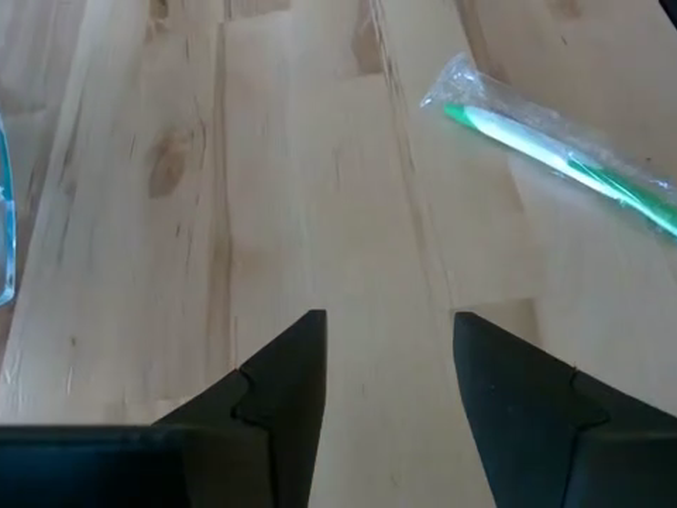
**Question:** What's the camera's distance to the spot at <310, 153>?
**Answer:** About 21.2 cm from the camera.

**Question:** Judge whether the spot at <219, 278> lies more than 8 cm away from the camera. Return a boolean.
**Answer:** True

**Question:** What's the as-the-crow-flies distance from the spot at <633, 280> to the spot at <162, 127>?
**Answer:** Around 22.2 cm, point to point.

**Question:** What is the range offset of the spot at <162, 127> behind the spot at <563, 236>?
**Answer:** 5.8 cm more distance.

